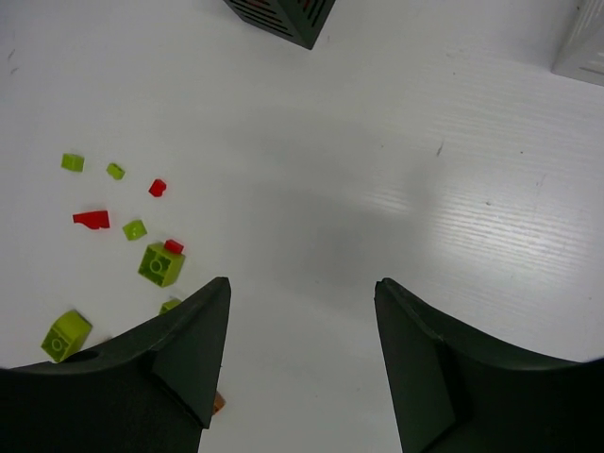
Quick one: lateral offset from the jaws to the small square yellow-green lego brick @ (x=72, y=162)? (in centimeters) Left 24.5 cm
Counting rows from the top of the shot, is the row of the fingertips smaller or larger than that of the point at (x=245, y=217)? Larger
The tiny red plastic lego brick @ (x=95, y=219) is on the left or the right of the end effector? Left
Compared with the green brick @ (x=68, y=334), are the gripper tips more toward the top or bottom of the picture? Top
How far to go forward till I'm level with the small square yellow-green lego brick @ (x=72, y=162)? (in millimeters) Approx. 230 mm
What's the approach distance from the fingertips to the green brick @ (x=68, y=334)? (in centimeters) Approx. 9.8 cm
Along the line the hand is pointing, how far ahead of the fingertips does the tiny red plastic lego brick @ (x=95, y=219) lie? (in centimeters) Approx. 18.2 cm
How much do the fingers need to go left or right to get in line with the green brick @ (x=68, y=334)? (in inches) Left 10.2 in
